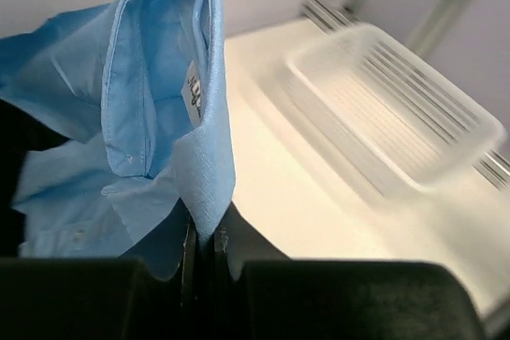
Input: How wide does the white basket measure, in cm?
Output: ~34.0 cm
